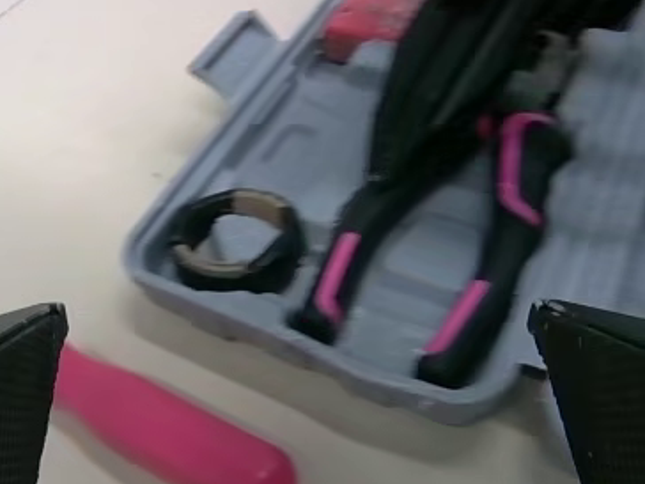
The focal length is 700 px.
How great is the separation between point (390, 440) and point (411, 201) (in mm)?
73

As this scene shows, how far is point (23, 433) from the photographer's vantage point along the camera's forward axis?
0.080m

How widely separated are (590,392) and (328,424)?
0.113 m

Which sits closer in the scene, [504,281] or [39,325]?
[39,325]

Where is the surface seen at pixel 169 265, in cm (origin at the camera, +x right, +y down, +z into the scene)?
(-4.9, 0.7, 22.1)

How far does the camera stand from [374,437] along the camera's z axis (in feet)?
0.624

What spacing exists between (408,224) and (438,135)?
1.10 inches

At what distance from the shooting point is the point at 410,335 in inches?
7.72

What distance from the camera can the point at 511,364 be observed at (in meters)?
0.182

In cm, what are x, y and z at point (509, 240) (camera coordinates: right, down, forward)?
(5.2, 0.0, 20.2)

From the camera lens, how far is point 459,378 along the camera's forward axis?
0.600 ft

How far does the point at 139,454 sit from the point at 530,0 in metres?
0.163

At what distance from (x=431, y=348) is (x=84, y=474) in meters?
0.102

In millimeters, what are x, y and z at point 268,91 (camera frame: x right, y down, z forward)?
(-20, -55, 256)

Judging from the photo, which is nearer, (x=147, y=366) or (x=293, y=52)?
(x=147, y=366)

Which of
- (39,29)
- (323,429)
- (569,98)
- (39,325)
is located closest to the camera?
(39,325)

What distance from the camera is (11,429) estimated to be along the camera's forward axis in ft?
0.249

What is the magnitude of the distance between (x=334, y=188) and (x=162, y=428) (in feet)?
0.311

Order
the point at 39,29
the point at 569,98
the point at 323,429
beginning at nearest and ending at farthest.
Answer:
the point at 323,429 → the point at 569,98 → the point at 39,29

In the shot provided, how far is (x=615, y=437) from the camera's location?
84 millimetres

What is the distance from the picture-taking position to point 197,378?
8.05 inches

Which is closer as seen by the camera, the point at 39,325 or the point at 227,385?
the point at 39,325

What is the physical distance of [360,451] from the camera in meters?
0.188
